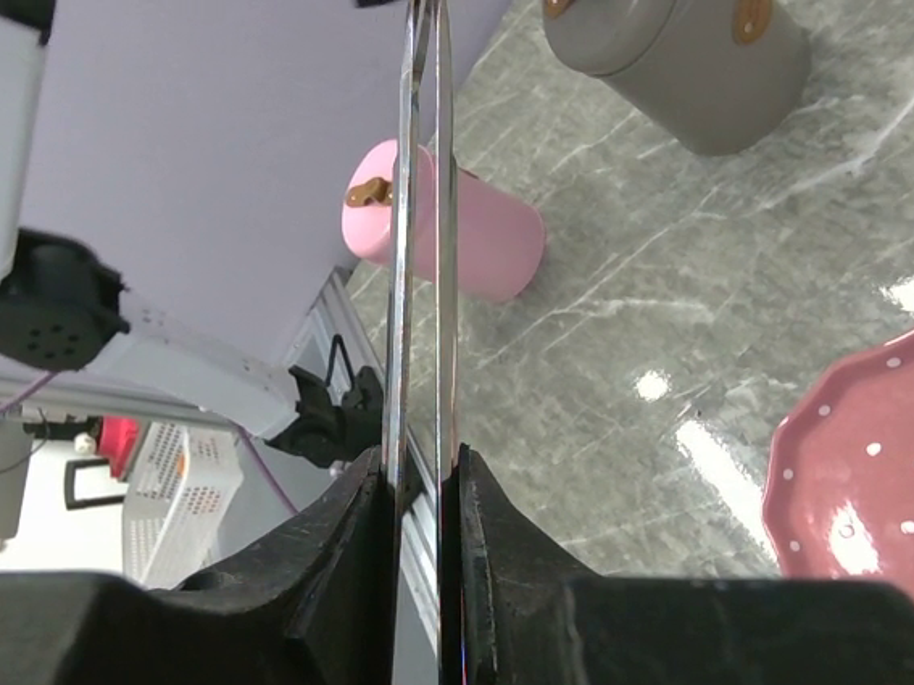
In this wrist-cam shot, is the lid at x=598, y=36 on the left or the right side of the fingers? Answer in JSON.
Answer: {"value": "right"}
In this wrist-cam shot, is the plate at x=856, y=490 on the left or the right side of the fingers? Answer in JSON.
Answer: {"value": "right"}
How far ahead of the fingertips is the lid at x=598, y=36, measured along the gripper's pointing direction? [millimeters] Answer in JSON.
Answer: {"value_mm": 321}
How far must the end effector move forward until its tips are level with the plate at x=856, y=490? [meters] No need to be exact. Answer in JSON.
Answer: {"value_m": 0.11}
